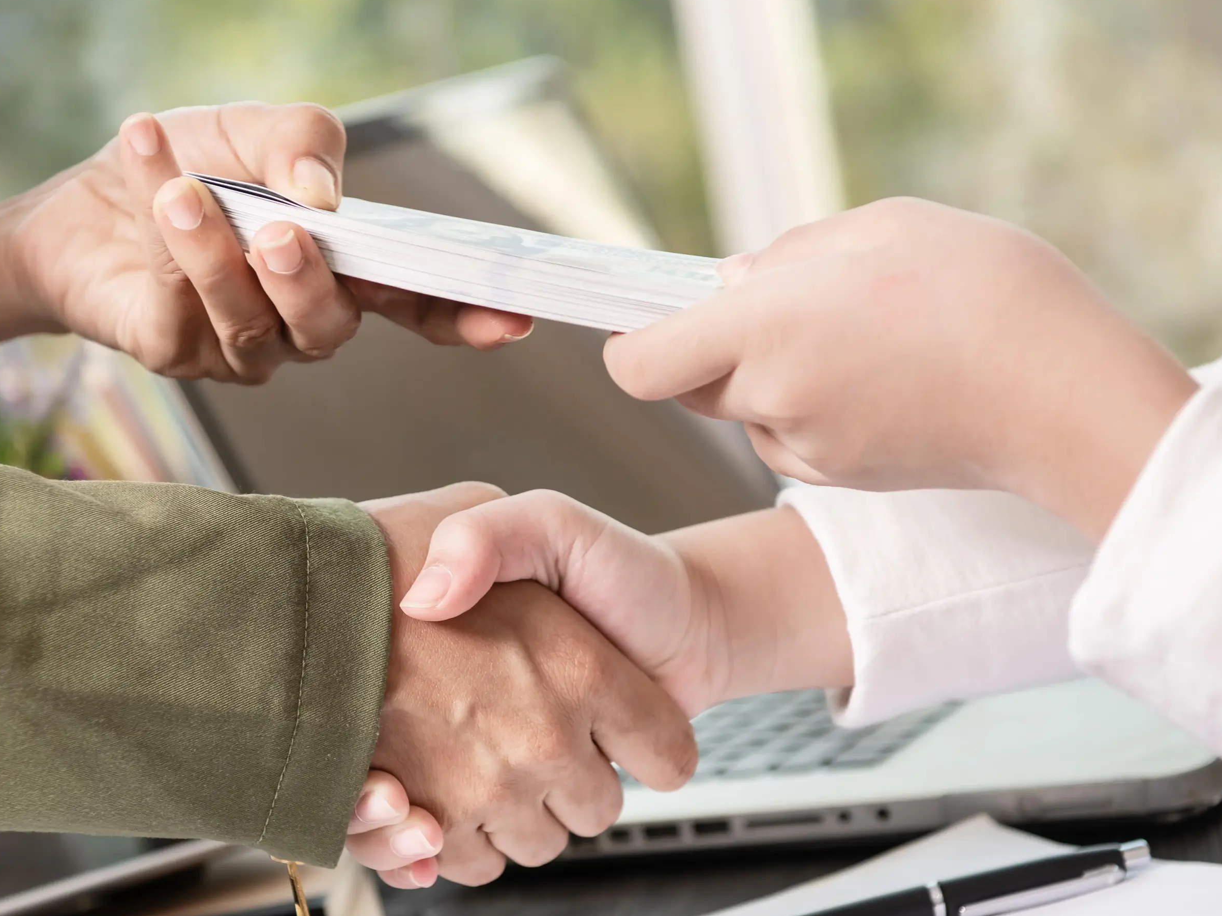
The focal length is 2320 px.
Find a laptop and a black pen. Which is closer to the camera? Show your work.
Laptop: pixel (652, 486), depth ≈ 93.3 cm
Black pen: pixel (924, 906), depth ≈ 61.3 cm
Compare the depths: 61.3 < 93.3
Answer: black pen
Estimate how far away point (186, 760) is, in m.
0.567
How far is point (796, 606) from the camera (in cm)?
66.2
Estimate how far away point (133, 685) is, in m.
0.561
